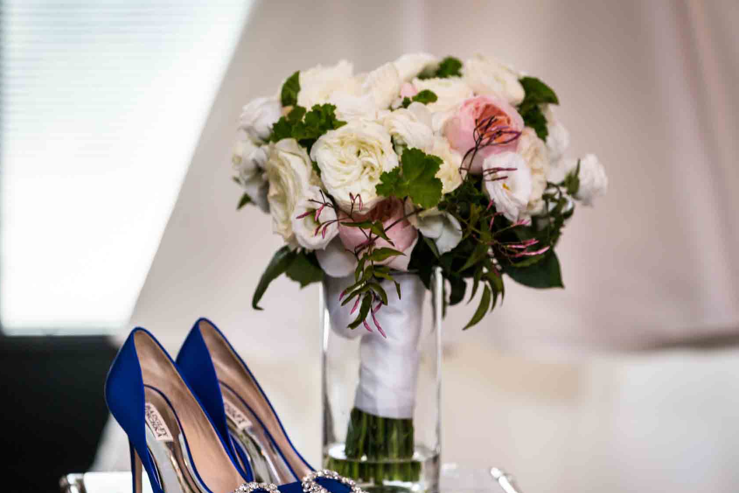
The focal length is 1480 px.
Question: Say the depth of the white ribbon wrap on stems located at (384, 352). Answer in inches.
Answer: around 45.8 in

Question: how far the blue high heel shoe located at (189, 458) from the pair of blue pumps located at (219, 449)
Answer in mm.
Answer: around 25 mm

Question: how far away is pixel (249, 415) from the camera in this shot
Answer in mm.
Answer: around 1231 mm

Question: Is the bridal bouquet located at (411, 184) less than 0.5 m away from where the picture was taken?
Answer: no

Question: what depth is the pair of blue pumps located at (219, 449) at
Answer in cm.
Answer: around 116.5 cm

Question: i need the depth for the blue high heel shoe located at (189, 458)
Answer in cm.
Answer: around 115.8 cm

